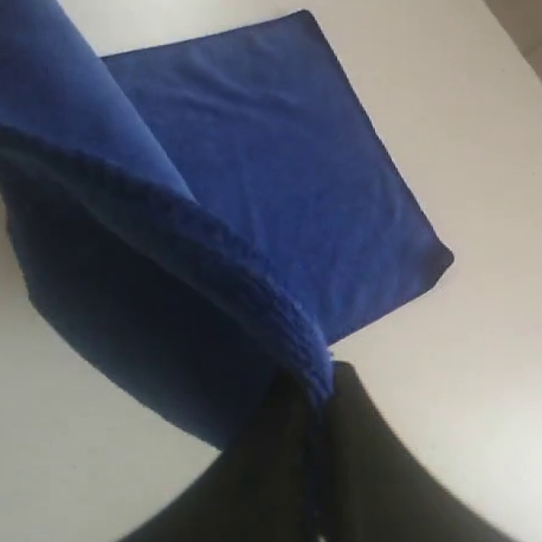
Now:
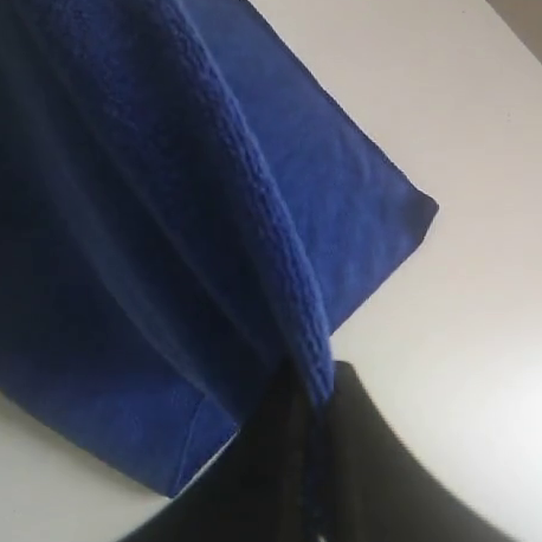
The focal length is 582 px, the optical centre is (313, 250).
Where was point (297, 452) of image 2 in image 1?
on the gripper
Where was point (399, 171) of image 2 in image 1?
[426, 218]
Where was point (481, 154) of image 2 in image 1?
[504, 217]
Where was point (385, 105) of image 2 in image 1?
[426, 158]
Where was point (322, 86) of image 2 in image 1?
[373, 131]
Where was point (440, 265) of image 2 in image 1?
[446, 309]
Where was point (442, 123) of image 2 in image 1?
[474, 183]
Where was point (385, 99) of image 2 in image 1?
[427, 152]
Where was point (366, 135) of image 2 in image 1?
[403, 181]
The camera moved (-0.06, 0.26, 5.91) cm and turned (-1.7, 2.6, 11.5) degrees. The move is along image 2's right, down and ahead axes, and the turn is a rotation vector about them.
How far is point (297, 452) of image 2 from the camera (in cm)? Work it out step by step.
Match in image 1: it moves with the camera, so can't triangulate
Estimated depth ≈ 8.3 cm
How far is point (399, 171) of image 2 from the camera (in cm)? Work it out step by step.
Match in image 1: (426, 218)
Lens distortion: small
Without the rotation = (426, 218) rotated by (1.7, -2.6, -11.5) degrees = (389, 182)
Parallax in y = 182 - 171 = 11 px
Pixels from centre = 182 - 250 = -68 px
Depth = (focal length * move down - pixels from centre * move ahead) / parallax = (582 * 0.26 - (-68) * 5.91) / 11 = (151.32 - (-401.88)) / 11 = 553.2 / 11 = 50.3 cm
